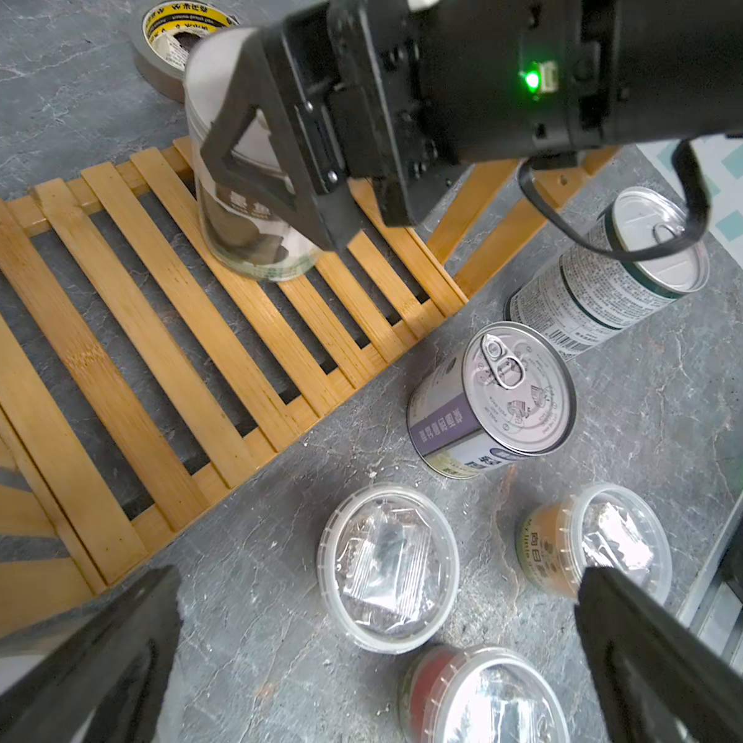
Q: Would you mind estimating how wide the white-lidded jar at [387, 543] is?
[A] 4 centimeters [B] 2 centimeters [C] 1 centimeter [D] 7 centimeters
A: D
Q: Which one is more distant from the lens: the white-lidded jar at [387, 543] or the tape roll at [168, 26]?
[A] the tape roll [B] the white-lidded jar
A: A
